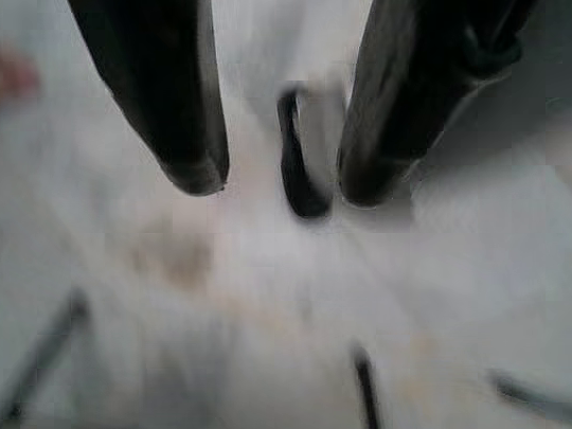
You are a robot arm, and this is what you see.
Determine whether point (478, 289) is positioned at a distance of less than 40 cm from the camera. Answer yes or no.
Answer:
no
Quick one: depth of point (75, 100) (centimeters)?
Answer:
~60 cm
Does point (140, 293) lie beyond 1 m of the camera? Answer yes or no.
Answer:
no
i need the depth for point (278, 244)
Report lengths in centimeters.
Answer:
~62 cm
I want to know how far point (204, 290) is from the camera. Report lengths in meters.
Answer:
~0.62 m
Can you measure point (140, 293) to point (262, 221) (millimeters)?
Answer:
~209 mm
